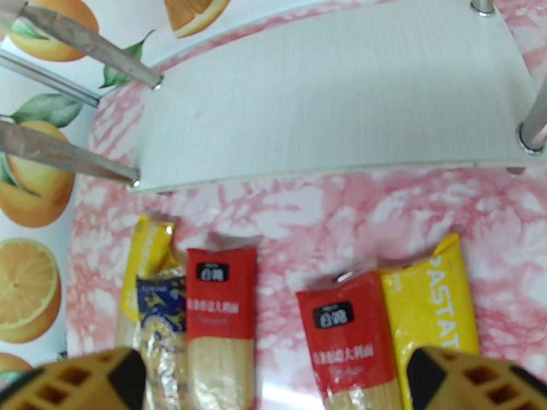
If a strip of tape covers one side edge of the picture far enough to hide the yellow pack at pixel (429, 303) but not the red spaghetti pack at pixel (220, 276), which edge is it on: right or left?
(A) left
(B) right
B
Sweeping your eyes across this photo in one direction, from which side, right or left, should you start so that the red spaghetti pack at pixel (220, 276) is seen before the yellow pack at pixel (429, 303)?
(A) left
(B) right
A
